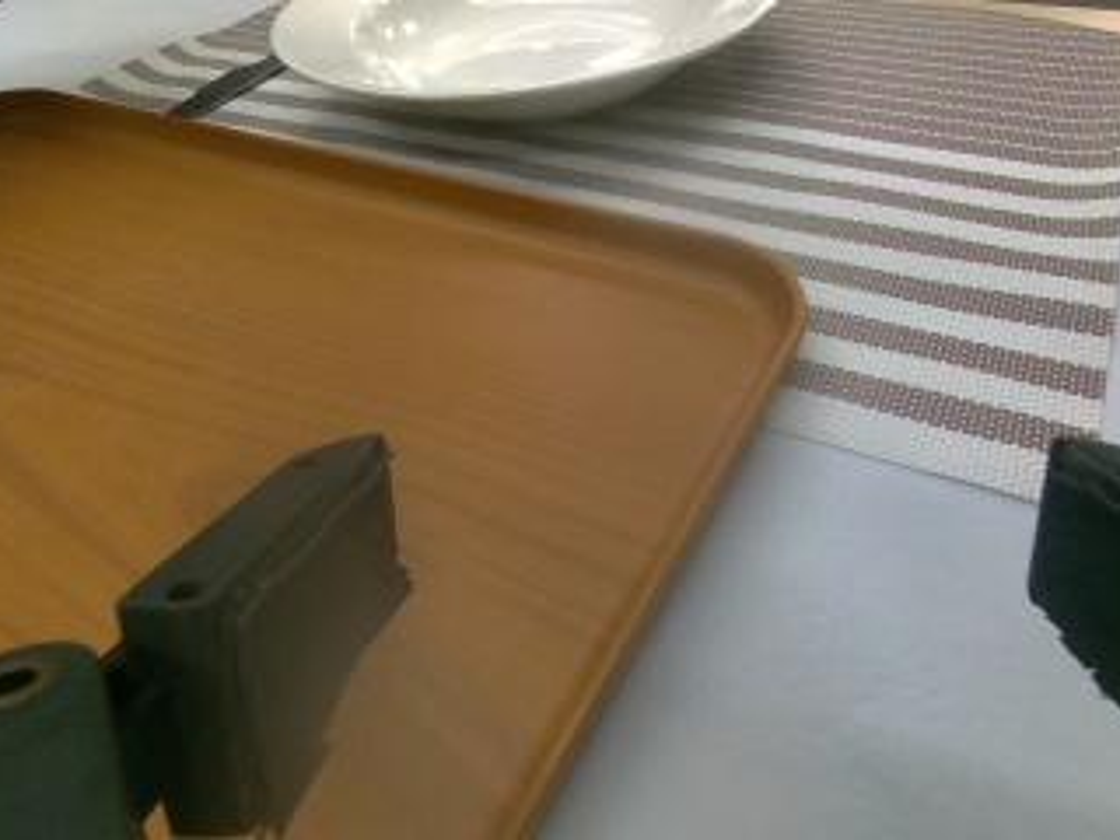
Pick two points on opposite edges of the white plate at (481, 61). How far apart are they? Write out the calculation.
True size ≈ 15.0 cm
Opposite edges: (281, 59), (691, 59)
Apparent size = 691 - 281 = 410 px
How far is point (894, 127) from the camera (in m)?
0.276
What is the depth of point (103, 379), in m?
0.201
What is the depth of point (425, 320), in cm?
21.1
